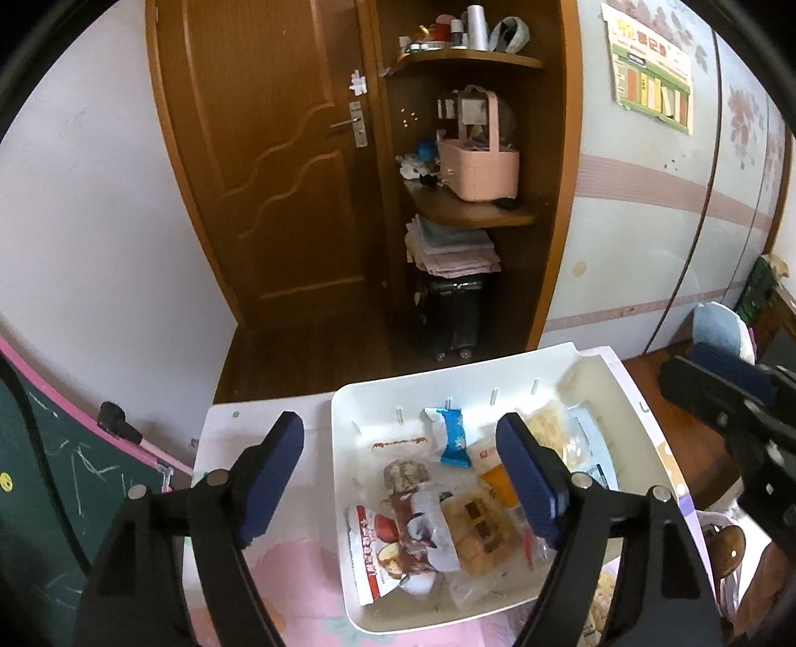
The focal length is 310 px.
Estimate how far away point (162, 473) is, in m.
0.432
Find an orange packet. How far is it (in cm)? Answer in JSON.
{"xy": [498, 485], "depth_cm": 25.3}
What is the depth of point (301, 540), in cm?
27.2
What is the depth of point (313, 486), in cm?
32.0
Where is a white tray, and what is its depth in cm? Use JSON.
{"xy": [502, 378], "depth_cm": 34.1}
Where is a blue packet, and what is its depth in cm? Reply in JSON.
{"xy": [453, 437], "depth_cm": 32.4}
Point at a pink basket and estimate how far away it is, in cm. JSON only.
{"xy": [479, 163], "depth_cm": 67.7}
